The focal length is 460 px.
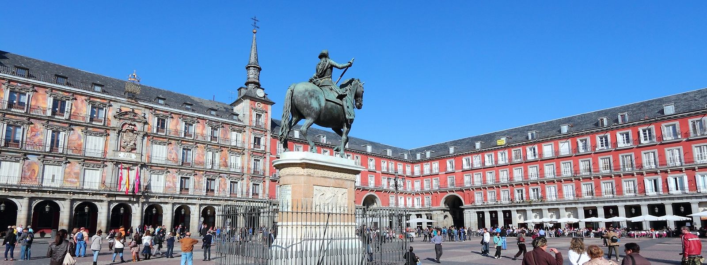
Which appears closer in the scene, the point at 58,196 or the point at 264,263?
the point at 264,263

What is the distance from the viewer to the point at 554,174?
4906cm

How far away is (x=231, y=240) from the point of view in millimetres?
9367

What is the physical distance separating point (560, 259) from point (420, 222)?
53257mm

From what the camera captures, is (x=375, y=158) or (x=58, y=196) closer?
(x=58, y=196)

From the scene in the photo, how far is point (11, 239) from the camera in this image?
16484 millimetres

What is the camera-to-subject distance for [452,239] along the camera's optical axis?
37.5 metres

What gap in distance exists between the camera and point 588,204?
45.5 metres

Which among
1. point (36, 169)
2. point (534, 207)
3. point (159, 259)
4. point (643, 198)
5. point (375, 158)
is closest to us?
point (159, 259)

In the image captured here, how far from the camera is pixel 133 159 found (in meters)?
39.0

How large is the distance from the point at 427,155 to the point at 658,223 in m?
27.5

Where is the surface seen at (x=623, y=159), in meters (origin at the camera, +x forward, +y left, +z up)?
(44.19, -25.69, -2.55)

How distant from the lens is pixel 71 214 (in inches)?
1387

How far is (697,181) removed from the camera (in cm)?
3931

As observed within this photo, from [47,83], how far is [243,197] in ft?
62.7

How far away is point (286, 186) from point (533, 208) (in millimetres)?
45994

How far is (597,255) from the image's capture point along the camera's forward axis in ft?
18.2

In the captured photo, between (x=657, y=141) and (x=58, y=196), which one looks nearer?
(x=58, y=196)

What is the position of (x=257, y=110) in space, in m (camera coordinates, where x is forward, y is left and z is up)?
(47.91, 9.88, 2.26)

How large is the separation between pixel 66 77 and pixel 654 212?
5254 cm

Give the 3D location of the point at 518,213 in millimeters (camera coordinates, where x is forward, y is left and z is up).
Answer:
(51531, -18283, -9007)

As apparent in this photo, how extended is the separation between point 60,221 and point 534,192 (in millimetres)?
44320

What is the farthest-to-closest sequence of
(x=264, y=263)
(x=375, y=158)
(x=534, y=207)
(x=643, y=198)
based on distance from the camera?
1. (x=375, y=158)
2. (x=534, y=207)
3. (x=643, y=198)
4. (x=264, y=263)
